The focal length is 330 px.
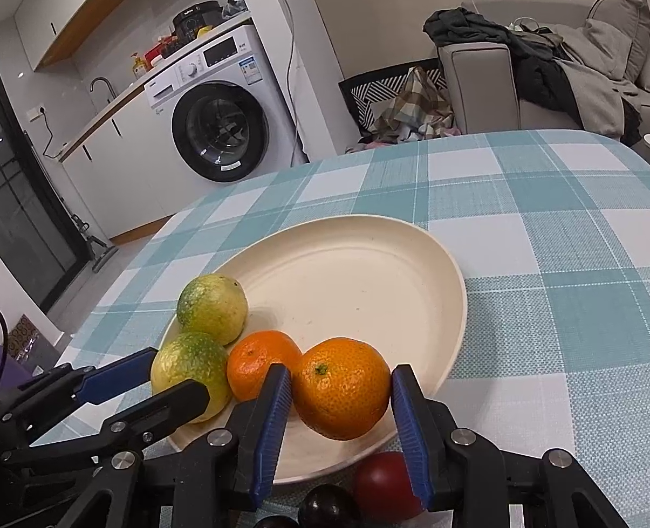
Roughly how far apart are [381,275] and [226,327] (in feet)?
0.369

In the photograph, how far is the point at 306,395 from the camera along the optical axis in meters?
0.115

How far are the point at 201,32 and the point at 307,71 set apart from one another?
652mm

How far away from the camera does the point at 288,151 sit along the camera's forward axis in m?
1.526

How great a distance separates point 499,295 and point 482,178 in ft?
0.591

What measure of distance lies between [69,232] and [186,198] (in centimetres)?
128.4

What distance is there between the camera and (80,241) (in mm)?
2217

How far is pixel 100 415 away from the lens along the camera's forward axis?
0.725ft

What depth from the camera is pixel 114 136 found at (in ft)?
5.525

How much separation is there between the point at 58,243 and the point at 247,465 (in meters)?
2.919

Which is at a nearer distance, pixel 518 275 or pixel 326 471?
pixel 326 471

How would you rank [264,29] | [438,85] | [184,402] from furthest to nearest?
1. [438,85]
2. [264,29]
3. [184,402]

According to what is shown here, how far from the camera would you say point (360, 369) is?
115 mm

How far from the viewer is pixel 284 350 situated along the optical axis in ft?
0.553

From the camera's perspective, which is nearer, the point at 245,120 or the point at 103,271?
the point at 245,120

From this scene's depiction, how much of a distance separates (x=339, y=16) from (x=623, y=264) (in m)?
1.859

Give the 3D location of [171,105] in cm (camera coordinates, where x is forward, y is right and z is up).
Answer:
(145.2, -80.0, 84.0)

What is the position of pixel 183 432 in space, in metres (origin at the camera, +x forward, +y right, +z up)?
(0.158, -0.082, -0.093)

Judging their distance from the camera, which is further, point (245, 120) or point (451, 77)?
point (245, 120)

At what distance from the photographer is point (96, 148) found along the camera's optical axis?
1.773 meters

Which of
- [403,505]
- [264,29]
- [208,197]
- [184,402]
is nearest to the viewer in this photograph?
[403,505]

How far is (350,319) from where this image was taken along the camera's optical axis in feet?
0.698

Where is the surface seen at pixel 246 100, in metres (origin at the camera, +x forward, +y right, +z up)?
(1.321, -0.354, 0.734)
